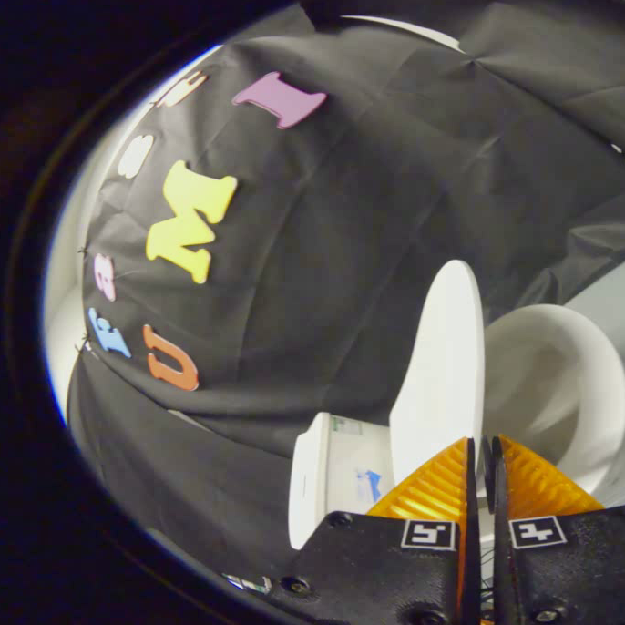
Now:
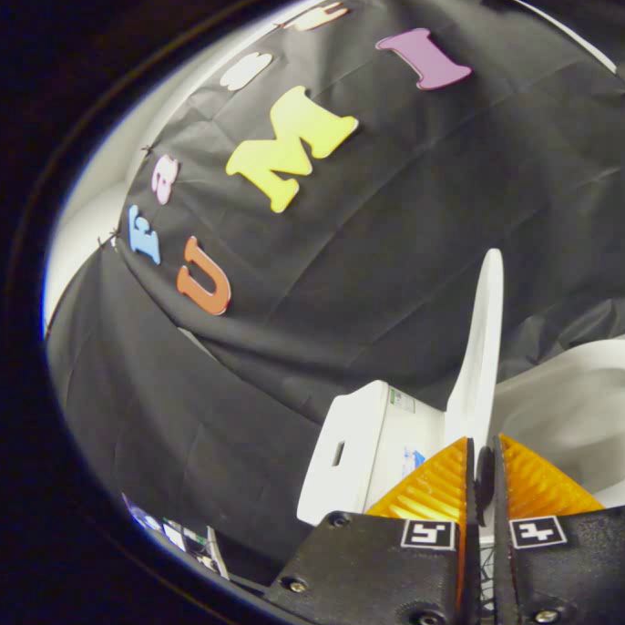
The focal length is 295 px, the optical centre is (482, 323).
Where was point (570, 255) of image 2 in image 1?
[483, 239]
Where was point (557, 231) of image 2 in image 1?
[459, 220]
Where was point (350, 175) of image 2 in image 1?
[248, 230]
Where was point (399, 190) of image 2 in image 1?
[295, 229]
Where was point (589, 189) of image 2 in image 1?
[473, 168]
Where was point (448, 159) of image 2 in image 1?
[327, 186]
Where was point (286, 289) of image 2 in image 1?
[239, 349]
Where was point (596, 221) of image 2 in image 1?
[494, 197]
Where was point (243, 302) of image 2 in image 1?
[209, 372]
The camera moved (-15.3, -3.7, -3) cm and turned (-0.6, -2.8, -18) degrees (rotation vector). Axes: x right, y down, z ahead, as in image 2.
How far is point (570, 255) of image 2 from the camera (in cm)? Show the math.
Match in image 1: (483, 239)
Lens distortion: too large to triangulate
Estimated depth ≈ 95.0 cm
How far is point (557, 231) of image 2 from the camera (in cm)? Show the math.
Match in image 1: (459, 220)
Lens distortion: too large to triangulate
Estimated depth ≈ 89.1 cm
